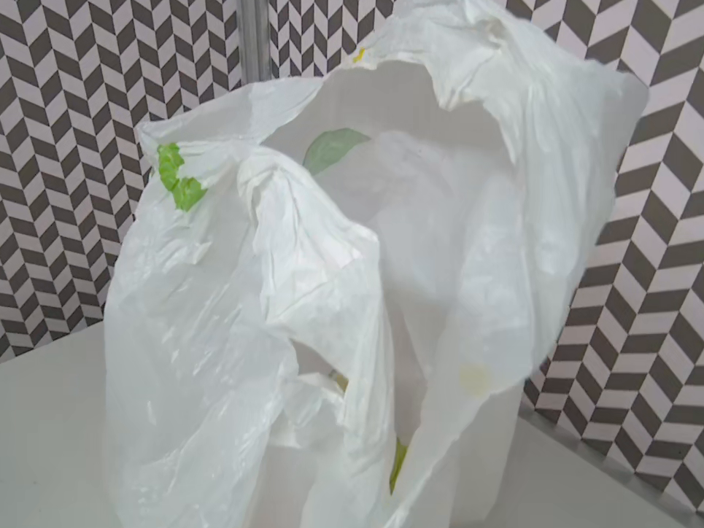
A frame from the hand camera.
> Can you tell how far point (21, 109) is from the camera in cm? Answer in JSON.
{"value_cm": 51.3}
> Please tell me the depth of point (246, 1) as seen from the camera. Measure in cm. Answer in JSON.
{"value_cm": 65.7}
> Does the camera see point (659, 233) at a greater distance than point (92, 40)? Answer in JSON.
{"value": false}
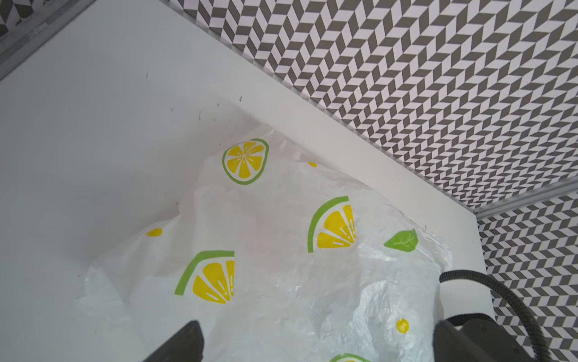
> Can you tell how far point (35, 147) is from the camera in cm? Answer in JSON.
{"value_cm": 30.2}
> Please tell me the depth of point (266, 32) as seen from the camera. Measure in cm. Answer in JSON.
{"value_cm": 49.3}
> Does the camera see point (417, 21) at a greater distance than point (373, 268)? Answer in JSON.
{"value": true}
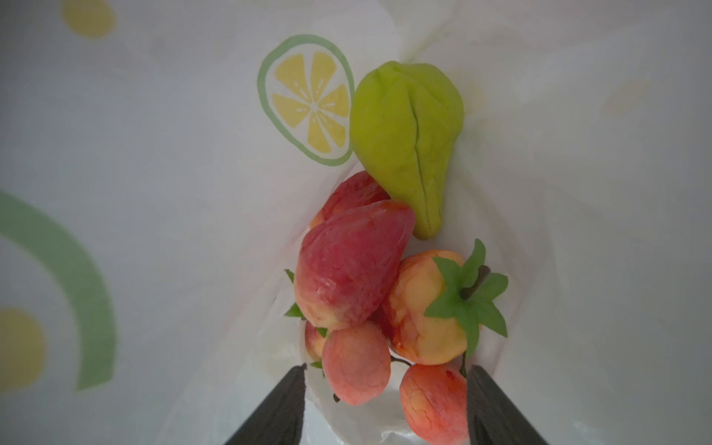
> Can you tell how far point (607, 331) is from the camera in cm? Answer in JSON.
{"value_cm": 10.7}
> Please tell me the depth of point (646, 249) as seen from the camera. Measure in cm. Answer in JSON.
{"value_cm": 10.1}
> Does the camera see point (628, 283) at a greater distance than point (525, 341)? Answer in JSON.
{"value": false}
